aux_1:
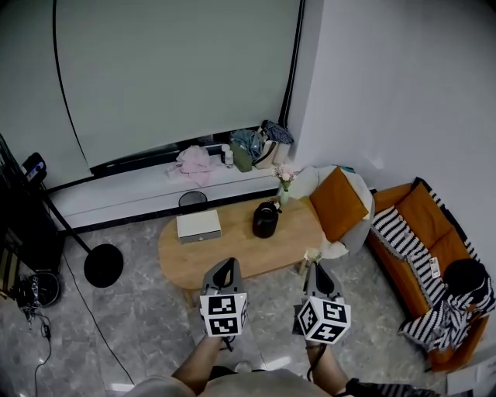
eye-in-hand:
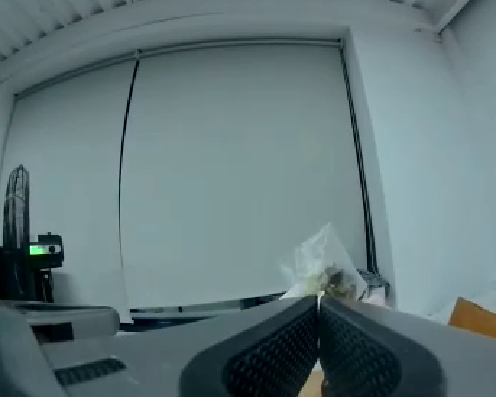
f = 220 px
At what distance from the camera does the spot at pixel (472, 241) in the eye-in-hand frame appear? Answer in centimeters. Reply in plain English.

Depth: 88.5 cm.

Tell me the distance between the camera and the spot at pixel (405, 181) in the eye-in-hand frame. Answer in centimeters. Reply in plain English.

It's about 100.5 cm away.

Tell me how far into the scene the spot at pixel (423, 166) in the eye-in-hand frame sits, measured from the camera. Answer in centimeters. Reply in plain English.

Its depth is about 99.7 cm.

